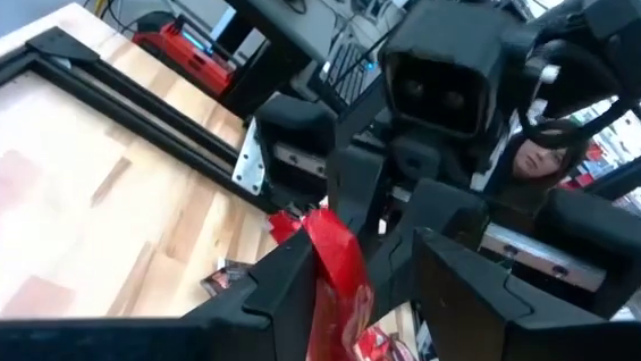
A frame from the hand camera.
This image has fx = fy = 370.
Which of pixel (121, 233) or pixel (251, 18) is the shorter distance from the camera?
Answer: pixel (121, 233)
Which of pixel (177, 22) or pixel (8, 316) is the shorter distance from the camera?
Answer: pixel (8, 316)
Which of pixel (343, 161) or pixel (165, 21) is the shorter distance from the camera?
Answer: pixel (343, 161)
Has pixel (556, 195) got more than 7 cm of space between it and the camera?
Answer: Yes.
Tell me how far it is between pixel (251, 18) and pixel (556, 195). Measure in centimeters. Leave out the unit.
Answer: 72.8
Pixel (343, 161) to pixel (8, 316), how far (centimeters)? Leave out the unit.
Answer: 32.9
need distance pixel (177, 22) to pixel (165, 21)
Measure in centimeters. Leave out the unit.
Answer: 5.5
